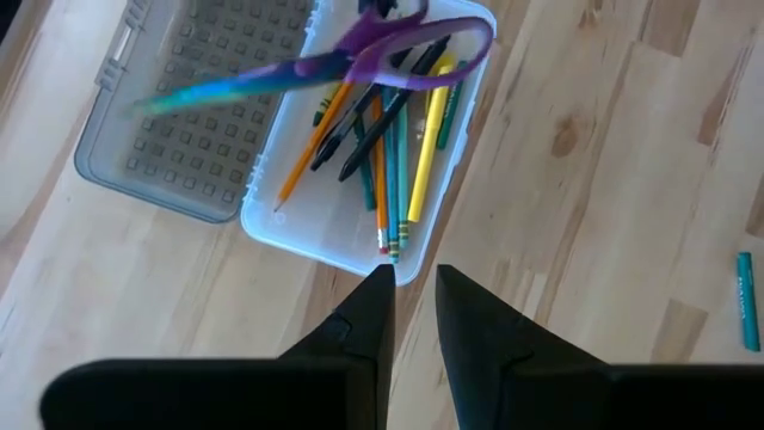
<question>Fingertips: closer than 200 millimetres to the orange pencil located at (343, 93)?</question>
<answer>no</answer>
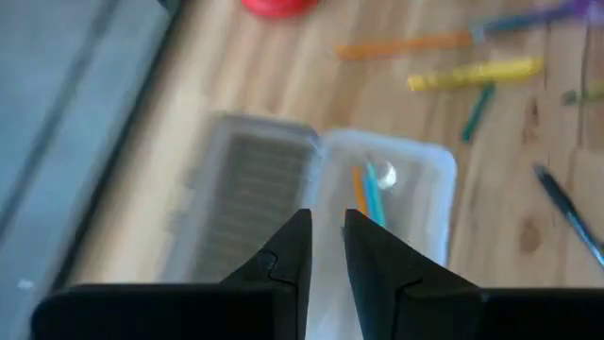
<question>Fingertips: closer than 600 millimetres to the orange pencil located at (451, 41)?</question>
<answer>yes</answer>
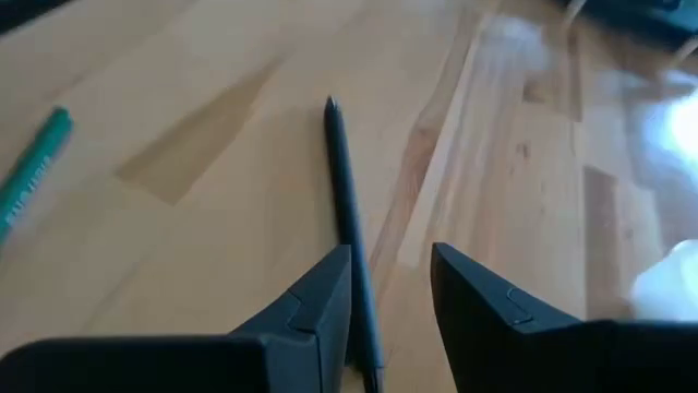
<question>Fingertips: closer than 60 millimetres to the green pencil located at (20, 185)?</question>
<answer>no</answer>
